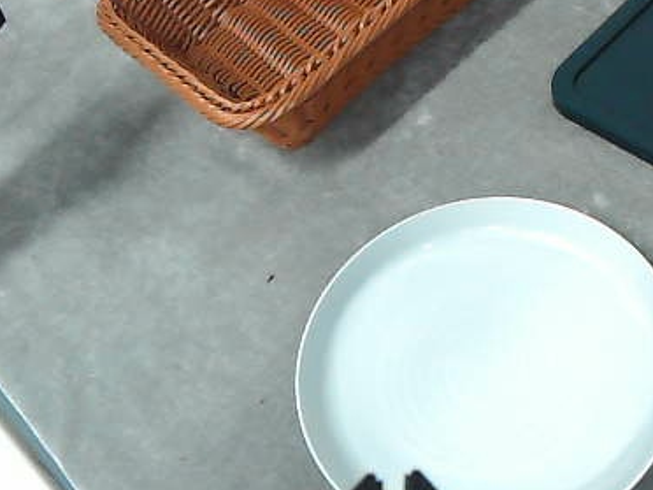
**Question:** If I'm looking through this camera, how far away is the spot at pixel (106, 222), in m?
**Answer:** 0.527 m

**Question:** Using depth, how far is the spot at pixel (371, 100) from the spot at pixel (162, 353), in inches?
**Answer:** 8.0 in

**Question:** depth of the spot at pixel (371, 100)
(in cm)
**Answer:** 51.2 cm

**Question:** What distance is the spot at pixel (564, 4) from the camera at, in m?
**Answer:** 0.506 m

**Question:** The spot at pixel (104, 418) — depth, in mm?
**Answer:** 440 mm

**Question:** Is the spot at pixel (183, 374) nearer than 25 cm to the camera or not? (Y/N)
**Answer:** N

